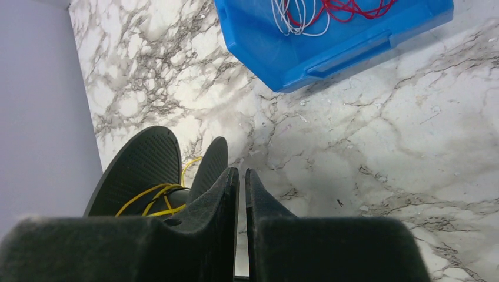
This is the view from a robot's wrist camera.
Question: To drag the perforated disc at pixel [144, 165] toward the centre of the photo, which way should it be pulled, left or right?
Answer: Right

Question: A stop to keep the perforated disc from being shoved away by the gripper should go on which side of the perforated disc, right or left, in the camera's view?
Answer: Left

